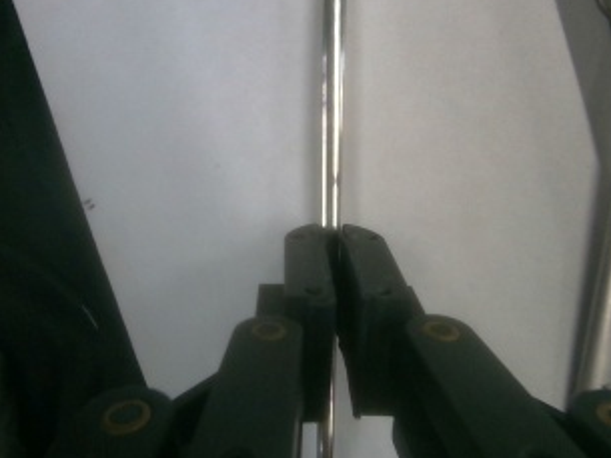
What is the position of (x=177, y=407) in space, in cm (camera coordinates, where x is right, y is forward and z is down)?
(-1.8, 6.1, 2.5)

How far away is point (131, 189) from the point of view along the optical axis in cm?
11.6

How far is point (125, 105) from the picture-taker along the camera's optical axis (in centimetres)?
11.4

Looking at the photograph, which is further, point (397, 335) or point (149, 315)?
point (149, 315)

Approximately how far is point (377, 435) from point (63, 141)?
116mm

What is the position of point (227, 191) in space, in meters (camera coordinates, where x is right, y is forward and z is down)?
(-0.021, 0.117, -0.010)

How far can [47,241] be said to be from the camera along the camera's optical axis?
6.76 inches

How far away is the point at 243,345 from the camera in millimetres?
66

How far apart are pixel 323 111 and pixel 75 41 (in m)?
0.069

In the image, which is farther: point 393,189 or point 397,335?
point 393,189

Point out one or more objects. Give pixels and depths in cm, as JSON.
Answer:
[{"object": "thin metal rod", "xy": [329, 111], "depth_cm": 11.6}]

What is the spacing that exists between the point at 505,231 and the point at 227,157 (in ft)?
0.257

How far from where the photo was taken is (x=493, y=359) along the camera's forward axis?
0.063m

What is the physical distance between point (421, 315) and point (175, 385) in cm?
7.7

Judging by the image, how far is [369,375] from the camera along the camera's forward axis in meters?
0.078

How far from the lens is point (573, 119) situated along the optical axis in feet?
0.391

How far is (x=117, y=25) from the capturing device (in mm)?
113
